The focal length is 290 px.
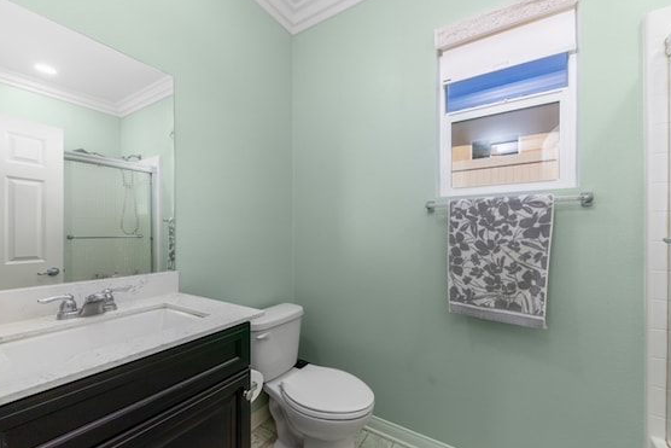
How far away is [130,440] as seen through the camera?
676mm

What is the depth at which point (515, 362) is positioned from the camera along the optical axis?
1269mm

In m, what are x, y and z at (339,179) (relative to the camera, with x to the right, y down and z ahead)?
(0.03, -0.27, 1.77)

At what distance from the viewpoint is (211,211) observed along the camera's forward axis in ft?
4.90

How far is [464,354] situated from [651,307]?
0.71 meters

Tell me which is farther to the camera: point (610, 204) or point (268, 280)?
point (268, 280)

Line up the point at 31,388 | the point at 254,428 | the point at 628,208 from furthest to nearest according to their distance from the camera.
the point at 254,428
the point at 628,208
the point at 31,388

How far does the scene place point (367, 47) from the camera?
1691mm

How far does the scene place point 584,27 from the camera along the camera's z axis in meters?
1.18

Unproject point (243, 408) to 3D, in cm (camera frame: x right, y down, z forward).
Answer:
(-31, 63, 97)

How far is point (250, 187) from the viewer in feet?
5.52

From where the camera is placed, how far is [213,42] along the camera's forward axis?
153cm

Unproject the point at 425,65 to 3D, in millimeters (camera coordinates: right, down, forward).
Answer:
(460, -802, 1515)

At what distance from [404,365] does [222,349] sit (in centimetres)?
104

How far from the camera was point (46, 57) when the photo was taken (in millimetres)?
1043

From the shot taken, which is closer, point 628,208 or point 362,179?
point 628,208

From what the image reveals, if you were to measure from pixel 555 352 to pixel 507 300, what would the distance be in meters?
0.28

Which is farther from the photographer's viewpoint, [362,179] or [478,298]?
[362,179]

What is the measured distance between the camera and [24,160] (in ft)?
3.20

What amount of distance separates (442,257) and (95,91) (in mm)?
1643

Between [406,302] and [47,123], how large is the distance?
5.44ft

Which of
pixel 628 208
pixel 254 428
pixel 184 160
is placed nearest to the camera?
pixel 628 208

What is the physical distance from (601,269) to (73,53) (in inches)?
85.1
